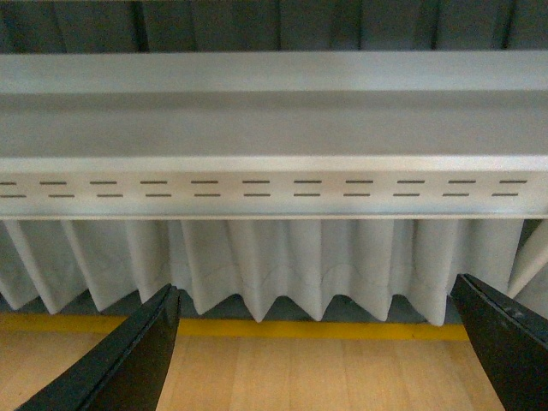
The distance between the lens and the spot at [290, 199] is 27.1 in.
The scene depth at the spot at [340, 231] is 29.3 in.
In this image, the depth of the spot at [227, 253] is roughly 28.3 in.
Seen from the camera, the spot at [60, 295] lies at a depth of 28.3 in.
Measured from the camera, the spot at [182, 344] is 28.9 in away.
In the real scene, the spot at [227, 253] and the spot at [340, 231] are separated by 9.8 in, point to point.
